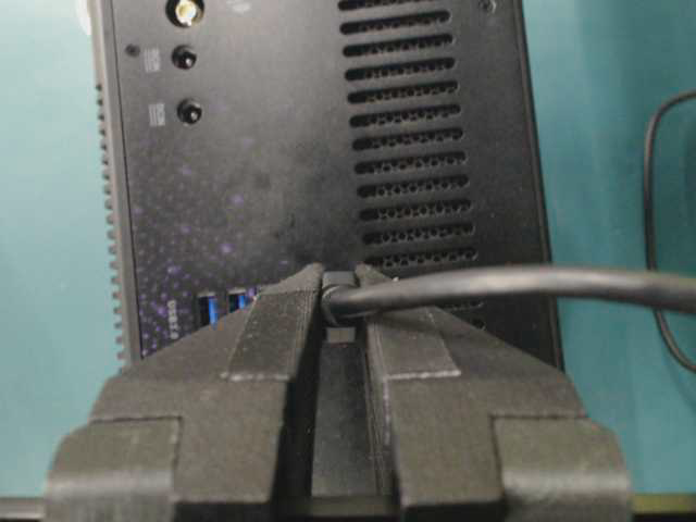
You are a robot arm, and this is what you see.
What's the distance to the spot at pixel <408, 109> from the camera position? Round it.
=> Roughly 18 centimeters.
What's the distance to the spot at pixel <635, 398> from the camera position? Round it.
=> Roughly 35 centimeters.
What's the distance to the spot at pixel <545, 32> from the camera position? Round it.
=> Roughly 35 centimeters.
